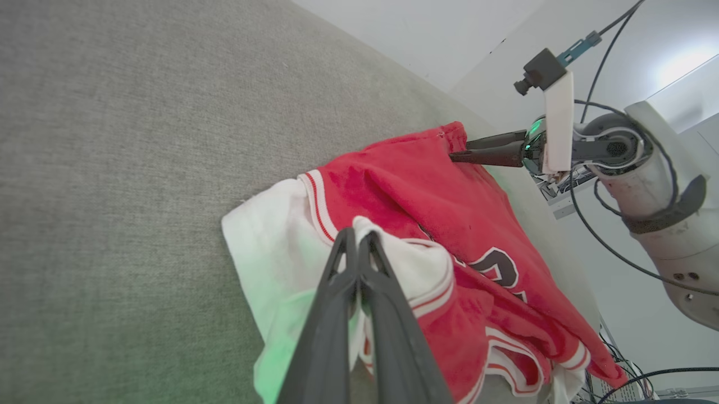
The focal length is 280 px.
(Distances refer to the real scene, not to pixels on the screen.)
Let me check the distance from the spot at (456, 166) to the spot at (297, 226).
The spot at (456, 166) and the spot at (297, 226) sit about 233 millimeters from each other.
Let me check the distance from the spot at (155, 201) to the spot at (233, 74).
The spot at (155, 201) and the spot at (233, 74) sit about 103 millimeters from each other.
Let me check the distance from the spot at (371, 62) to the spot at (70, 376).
The spot at (371, 62) and the spot at (70, 376) sit about 335 millimeters from each other.
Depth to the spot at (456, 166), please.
The camera depth at the spot at (456, 166) is 316 millimeters.
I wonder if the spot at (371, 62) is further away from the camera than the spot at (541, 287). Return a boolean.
true
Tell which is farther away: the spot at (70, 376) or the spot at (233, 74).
Of the spot at (70, 376) and the spot at (233, 74), the camera is farther from the spot at (233, 74).
